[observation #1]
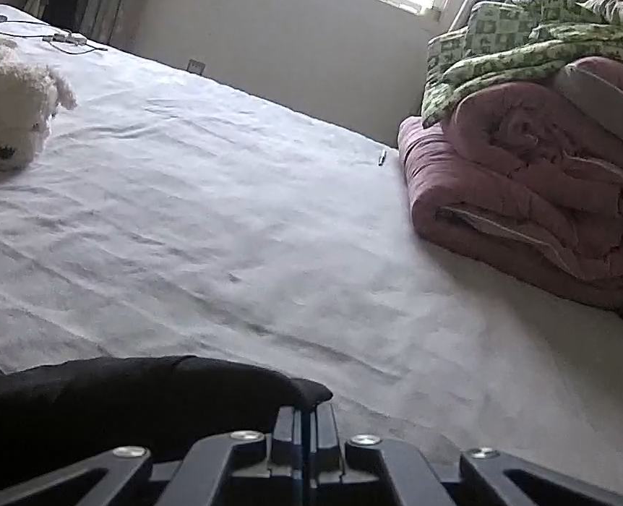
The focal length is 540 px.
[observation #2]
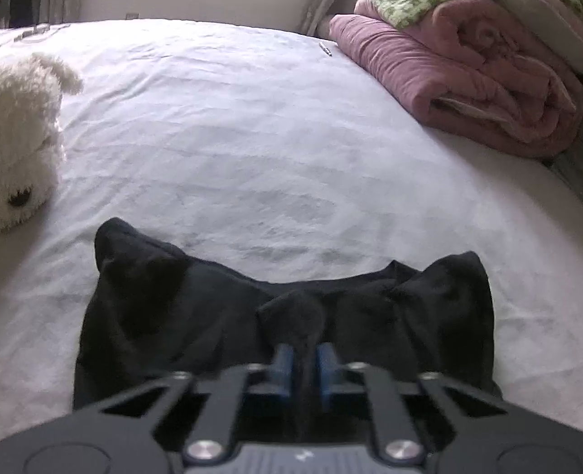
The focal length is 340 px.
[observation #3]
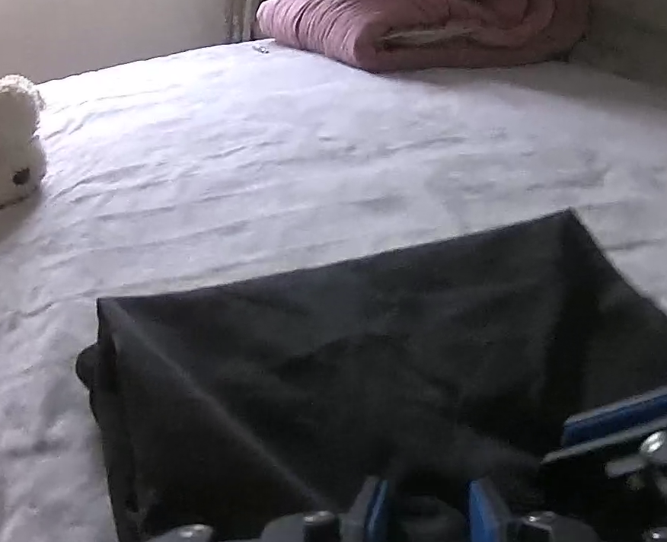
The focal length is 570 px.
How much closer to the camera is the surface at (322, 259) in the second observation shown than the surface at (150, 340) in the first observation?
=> 131 mm.
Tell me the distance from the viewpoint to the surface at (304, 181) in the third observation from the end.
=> 885 mm.
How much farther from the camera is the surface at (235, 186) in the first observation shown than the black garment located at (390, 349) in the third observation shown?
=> 524 mm.
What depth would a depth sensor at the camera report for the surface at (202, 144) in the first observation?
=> 864 mm.
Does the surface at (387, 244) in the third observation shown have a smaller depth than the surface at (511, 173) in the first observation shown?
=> Yes.
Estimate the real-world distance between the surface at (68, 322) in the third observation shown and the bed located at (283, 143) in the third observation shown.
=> 318 mm.
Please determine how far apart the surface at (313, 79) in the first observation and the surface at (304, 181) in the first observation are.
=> 1668 mm.
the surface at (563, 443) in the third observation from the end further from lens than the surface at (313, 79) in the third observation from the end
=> No.
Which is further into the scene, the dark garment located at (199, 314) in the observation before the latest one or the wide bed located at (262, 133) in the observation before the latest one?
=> The wide bed.
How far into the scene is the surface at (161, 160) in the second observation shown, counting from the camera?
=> 293 mm.
